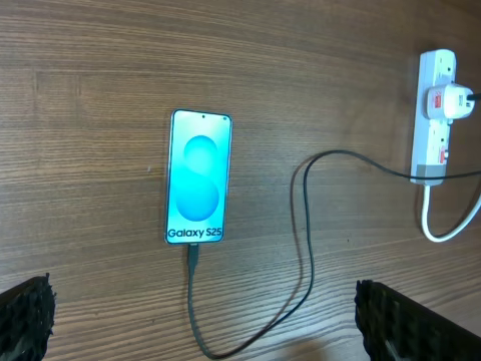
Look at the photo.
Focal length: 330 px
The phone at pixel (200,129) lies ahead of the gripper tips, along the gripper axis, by 0.273 m.
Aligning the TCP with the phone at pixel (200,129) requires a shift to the left.
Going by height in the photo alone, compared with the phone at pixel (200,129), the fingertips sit lower.
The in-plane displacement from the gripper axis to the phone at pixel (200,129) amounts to 0.011 m left and 0.033 m down.
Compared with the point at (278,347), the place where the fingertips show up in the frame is higher.
